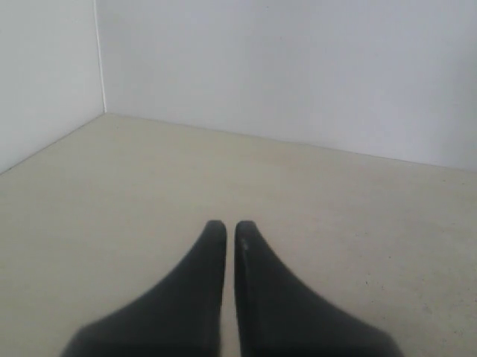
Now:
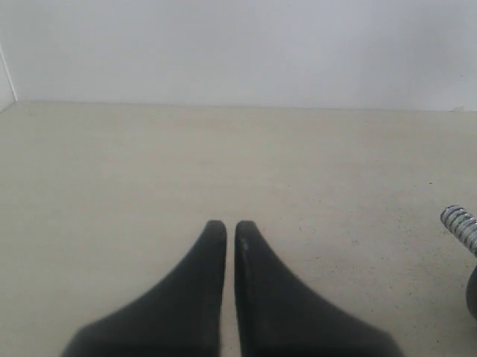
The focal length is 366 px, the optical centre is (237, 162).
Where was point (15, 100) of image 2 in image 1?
[104, 112]
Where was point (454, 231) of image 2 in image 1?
out of view
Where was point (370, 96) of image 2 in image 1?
[450, 154]
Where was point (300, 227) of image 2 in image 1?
[367, 282]
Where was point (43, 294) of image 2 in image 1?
[112, 300]
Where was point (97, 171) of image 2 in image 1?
[169, 188]
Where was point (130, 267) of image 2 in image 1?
hidden
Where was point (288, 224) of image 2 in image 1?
[353, 276]
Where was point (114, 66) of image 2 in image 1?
[197, 92]
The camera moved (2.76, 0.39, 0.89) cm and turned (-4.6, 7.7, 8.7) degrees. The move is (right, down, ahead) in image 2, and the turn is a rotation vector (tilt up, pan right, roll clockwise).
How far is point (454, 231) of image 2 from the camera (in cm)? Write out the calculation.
In image 1: out of view, so can't triangulate
Depth by eye ≈ 32.1 cm
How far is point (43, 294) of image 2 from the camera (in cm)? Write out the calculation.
In image 1: (112, 300)
Lens distortion: small
Without the rotation = (112, 300) rotated by (4.6, -7.7, -8.7) degrees = (80, 295)
Disparity in x = 80 - 43 = 37 px
Pixels from centre = 80 - 237 = -157 px
Depth = (focal length · move right - pixels from centre · move ahead) / disparity = (366 · 2.76 - (-157) · 0.89) / 37 = (1010.16 - (-139.73)) / 37 = 1149.89 / 37 = 31.1 cm
